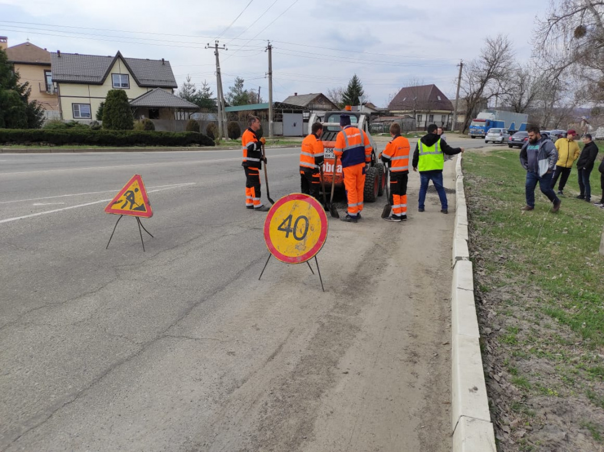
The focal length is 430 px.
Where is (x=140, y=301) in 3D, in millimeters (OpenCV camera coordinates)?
(-1722, 800, 4598)

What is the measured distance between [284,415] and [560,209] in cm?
982

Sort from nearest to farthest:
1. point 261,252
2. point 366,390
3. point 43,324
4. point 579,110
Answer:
point 366,390, point 43,324, point 261,252, point 579,110

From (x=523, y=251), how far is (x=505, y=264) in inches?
32.6

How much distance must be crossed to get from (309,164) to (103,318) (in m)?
5.32

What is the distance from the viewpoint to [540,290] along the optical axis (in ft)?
16.6

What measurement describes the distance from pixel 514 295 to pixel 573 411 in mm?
2078

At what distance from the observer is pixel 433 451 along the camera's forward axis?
2711 mm

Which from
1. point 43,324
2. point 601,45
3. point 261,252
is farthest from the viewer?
point 601,45

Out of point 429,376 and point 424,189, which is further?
point 424,189

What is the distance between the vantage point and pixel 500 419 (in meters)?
2.92

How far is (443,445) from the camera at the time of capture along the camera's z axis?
2.75 m

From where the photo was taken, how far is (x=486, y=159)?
2441 cm

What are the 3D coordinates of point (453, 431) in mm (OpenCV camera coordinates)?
(991, 1337, 2820)

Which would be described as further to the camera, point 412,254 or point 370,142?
point 370,142

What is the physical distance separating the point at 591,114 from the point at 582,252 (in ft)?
92.4

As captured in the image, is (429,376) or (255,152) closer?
(429,376)

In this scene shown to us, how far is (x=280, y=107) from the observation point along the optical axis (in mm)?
45219

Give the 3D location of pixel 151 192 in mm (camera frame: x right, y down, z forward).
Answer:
(-3600, -810, 10328)

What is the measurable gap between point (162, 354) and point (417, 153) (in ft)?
23.7

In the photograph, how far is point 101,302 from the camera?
14.9ft

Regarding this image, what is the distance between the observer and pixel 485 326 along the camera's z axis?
4.21 m

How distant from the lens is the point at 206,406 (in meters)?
3.03
